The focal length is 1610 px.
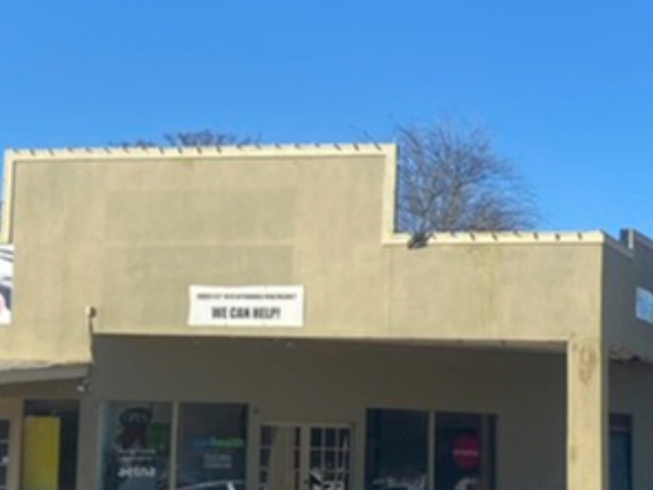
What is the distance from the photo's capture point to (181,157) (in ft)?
79.5

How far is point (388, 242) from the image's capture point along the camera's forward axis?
23220mm

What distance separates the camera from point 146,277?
2421 cm

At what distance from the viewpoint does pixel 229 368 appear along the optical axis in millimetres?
25624

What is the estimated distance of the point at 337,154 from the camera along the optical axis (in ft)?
77.7

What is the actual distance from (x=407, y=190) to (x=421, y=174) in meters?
0.59

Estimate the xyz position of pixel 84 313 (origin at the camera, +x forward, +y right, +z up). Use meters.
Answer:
(24.48, -3.70, -1.05)

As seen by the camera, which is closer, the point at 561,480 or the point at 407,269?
the point at 407,269

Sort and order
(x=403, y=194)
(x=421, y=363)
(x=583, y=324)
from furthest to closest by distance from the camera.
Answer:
(x=403, y=194)
(x=421, y=363)
(x=583, y=324)

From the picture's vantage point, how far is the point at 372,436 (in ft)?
86.6

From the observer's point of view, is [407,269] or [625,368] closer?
[407,269]

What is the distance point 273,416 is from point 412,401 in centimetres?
235

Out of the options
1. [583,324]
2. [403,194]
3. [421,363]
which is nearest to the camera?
[583,324]

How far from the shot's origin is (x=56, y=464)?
24593 mm

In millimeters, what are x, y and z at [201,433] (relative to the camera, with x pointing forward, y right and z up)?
(25498, -1987, -3004)

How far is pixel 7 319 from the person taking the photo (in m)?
25.0

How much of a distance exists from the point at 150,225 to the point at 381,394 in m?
4.94

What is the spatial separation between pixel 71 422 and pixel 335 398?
4.34 m

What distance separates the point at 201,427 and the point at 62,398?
7.63ft

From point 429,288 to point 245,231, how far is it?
115 inches

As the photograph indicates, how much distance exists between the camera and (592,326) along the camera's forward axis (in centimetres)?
2242

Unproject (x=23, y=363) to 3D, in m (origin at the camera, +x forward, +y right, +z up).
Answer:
(24.25, -4.61, -1.81)

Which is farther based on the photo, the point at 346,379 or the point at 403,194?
the point at 403,194
